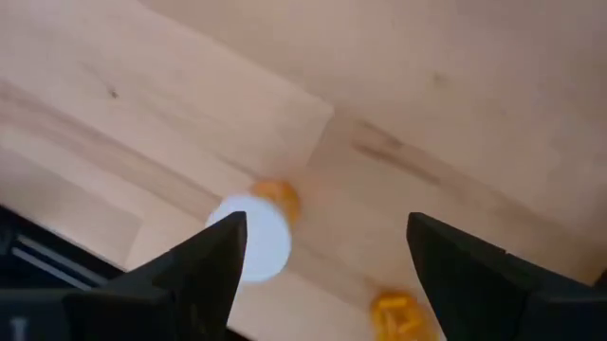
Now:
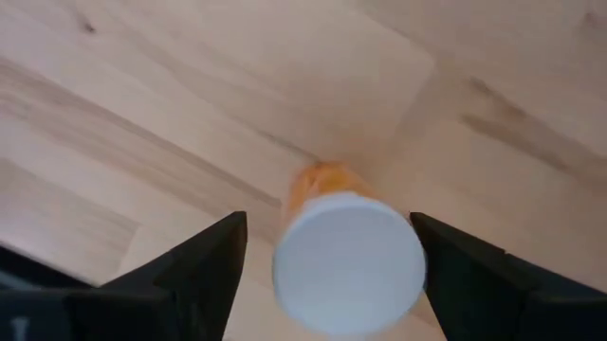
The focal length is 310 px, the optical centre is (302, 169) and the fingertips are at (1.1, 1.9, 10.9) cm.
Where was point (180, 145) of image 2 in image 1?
[170, 166]
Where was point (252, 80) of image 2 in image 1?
[215, 125]
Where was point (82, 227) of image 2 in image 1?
[106, 222]
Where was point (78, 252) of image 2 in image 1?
[103, 239]
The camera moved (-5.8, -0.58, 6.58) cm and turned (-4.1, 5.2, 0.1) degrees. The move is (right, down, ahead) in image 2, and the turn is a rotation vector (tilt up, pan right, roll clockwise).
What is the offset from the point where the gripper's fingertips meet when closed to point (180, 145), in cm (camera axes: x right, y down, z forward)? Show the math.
Match in image 1: (170, 166)
Lens distortion: small
Without the rotation = (170, 166) rotated by (4.1, -5.2, -0.1) degrees = (135, 143)
Shift in x = 135 - 180 = -45 px
Pixels from centre = 135 - 302 = -167 px
Depth = (focal length · move right - pixels from centre · move ahead) / shift = (310 · (-5.8) - (-167) · 6.58) / (-45) = (-1798 - (-1098.86)) / (-45) = -699.14 / (-45) = 15.5 cm
Right of the camera = (x - centre x) · depth / focal length = (180 - 302) · 15.5 / 310 = -6.1 cm
Down from the camera = (y - centre y) · depth / focal length = (145 - 169) · 15.5 / 310 = -1.2 cm
Offset = (right, down, depth) - fingertips = (-6.1, -1.2, 15.5) - (1.1, 1.9, 10.9) = (-7.2, -3.1, 4.6) cm
Between the fingers? no
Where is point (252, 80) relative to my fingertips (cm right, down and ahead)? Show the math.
Match in image 1: (215, 125)
Lens distortion: small
Without the rotation = (215, 125) rotated by (4.1, -5.2, -0.1) degrees = (182, 101)
Shift in x = 182 - 252 = -70 px
Pixels from centre = 182 - 302 = -120 px
Depth = (focal length · move right - pixels from centre · move ahead) / shift = (310 · (-5.8) - (-120) · 6.58) / (-70) = (-1798 - (-789.6)) / (-70) = -1008.4 / (-70) = 14.4 cm
Right of the camera = (x - centre x) · depth / focal length = (252 - 302) · 14.4 / 310 = -2.3 cm
Down from the camera = (y - centre y) · depth / focal length = (80 - 169) · 14.4 / 310 = -4.1 cm
Offset = (right, down, depth) - fingertips = (-2.3, -4.1, 14.4) - (1.1, 1.9, 10.9) = (-3.4, -6.0, 3.5) cm
Between the fingers? no
